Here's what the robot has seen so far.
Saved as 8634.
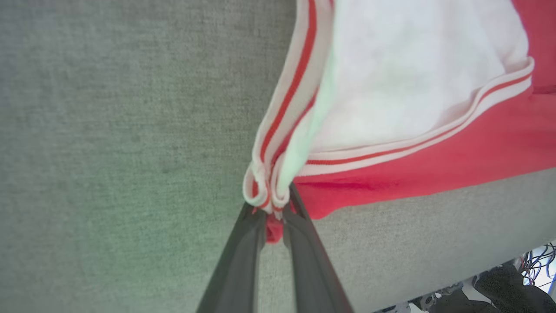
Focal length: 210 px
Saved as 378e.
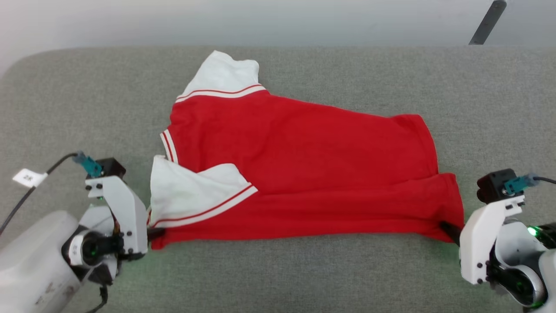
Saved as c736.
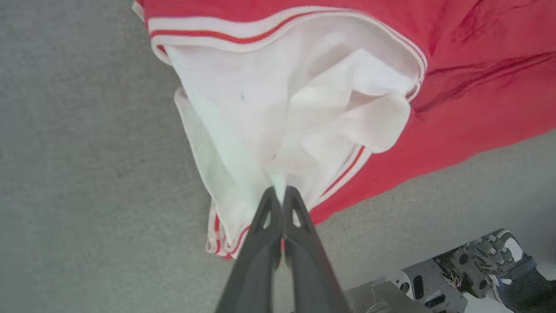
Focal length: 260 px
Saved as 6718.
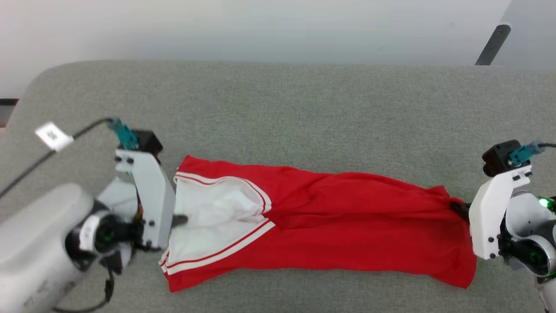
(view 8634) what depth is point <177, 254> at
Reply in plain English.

10.8 cm from the camera.

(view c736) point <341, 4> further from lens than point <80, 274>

No.

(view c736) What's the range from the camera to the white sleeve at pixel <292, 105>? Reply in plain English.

The white sleeve at pixel <292, 105> sits about 16.3 cm away.

